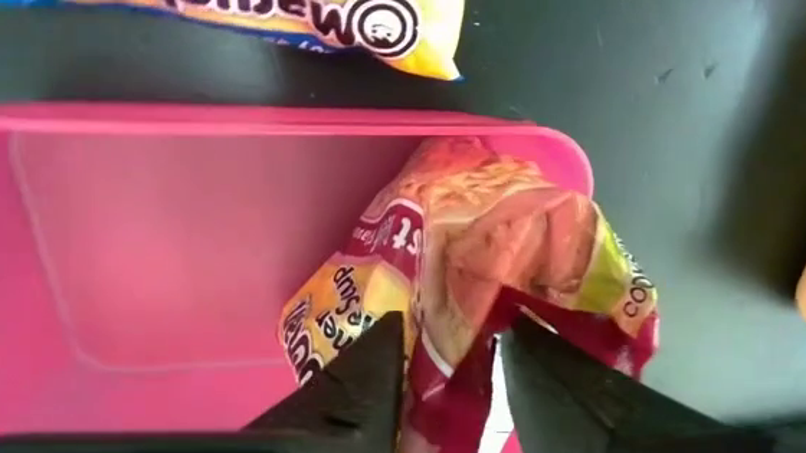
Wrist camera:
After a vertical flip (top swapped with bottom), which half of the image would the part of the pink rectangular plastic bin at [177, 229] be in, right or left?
left
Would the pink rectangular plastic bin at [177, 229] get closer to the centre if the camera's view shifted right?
no
